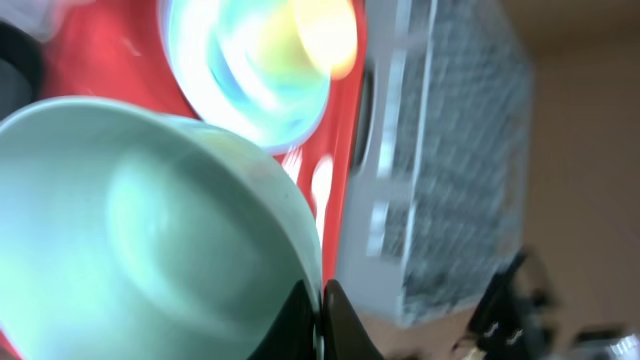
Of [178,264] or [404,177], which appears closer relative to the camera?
[178,264]

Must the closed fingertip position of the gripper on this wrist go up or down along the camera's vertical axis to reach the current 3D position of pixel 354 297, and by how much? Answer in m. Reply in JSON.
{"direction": "down", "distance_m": 0.104}

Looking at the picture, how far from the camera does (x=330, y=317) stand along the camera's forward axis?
0.069m

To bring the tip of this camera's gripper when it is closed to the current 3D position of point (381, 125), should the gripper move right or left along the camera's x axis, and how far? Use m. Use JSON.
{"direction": "right", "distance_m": 0.074}

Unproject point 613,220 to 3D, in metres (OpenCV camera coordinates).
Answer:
(0.578, 0.078, 0.635)

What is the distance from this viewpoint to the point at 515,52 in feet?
2.130

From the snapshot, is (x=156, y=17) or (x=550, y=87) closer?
(x=156, y=17)

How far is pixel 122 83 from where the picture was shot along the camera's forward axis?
23.4 cm

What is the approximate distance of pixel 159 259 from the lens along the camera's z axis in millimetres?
145

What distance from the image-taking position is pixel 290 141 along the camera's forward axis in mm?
336

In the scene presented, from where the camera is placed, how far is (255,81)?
0.307 metres

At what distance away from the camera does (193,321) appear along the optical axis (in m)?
0.148

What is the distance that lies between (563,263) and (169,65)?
79.0 cm

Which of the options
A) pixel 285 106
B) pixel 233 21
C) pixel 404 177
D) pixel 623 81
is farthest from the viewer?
pixel 623 81

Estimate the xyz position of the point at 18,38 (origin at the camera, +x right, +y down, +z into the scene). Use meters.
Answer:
(-0.177, -0.083, 0.189)

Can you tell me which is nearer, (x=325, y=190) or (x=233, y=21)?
(x=233, y=21)

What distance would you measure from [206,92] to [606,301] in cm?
79.5

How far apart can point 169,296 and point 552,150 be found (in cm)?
81.8

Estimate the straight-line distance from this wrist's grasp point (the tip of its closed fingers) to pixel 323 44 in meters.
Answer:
0.220

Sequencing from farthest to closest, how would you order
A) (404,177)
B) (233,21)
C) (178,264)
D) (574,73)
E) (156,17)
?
(574,73) > (404,177) > (233,21) > (156,17) > (178,264)

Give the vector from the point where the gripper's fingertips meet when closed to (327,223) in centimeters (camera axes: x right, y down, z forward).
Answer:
(0.8, 1.6, 28.2)

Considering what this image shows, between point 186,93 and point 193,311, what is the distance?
0.178 m

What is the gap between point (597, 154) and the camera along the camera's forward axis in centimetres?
66.7

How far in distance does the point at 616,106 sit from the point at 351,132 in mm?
639

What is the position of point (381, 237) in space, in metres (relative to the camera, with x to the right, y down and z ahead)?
(0.069, 0.065, 0.372)

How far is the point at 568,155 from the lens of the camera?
27.30 inches

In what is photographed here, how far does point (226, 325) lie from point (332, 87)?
0.303 meters
